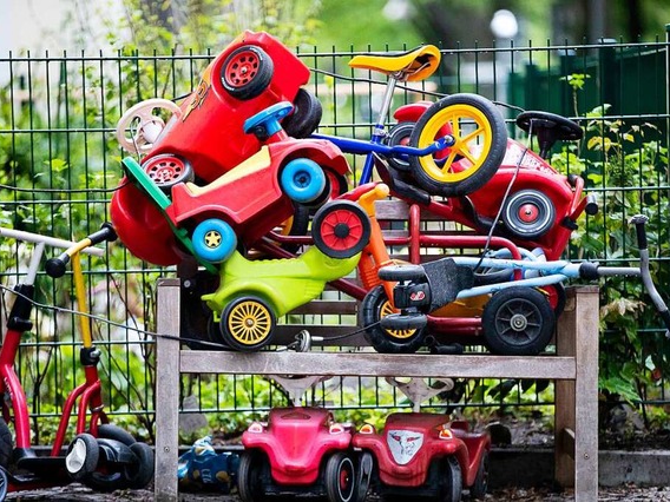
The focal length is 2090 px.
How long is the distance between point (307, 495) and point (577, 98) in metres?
2.99

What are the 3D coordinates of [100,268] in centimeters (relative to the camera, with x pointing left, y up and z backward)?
(139, -10, -1248)

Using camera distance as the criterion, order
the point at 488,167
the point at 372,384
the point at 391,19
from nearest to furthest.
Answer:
the point at 488,167
the point at 372,384
the point at 391,19

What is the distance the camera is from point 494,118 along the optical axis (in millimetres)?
9013

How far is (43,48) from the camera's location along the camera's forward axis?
22.4m

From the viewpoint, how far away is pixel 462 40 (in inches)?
1534

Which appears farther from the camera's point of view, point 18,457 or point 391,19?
point 391,19

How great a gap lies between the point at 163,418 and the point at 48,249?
2.85m

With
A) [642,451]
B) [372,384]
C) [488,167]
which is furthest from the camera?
[372,384]

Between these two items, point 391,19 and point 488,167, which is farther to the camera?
point 391,19

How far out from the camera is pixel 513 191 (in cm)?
943

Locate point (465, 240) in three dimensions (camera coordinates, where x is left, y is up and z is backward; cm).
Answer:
(-60, 5, -956)

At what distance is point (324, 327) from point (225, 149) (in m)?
1.51

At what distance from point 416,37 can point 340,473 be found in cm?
2969

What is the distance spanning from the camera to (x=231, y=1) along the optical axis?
1572 centimetres

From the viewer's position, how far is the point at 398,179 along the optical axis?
9650 mm

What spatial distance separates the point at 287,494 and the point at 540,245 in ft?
5.29

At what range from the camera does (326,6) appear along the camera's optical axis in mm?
35505

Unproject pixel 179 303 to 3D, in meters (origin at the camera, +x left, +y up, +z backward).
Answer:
(0.69, -0.24, -9.38)

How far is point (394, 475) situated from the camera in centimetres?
930

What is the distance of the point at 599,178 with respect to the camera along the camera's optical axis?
1131 centimetres

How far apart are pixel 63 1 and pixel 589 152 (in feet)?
40.7

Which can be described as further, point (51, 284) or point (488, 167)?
point (51, 284)
